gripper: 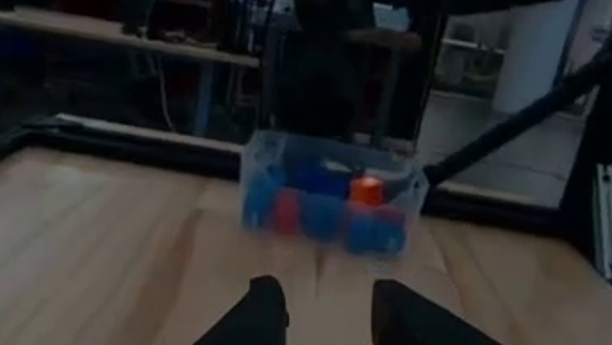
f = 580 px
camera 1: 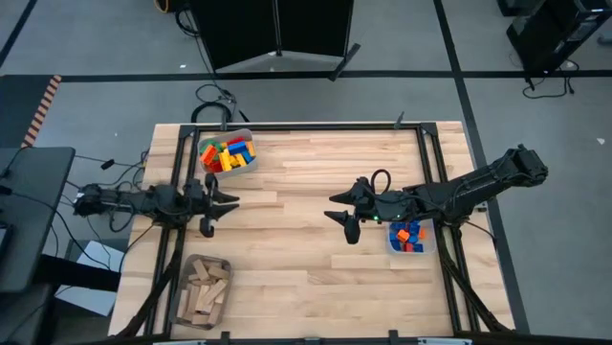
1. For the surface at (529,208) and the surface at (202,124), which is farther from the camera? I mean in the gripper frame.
surface at (202,124)
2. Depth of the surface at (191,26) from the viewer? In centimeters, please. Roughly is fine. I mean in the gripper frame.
364
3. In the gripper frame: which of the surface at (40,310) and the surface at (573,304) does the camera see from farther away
surface at (573,304)
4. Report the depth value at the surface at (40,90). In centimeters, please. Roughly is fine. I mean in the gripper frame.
377
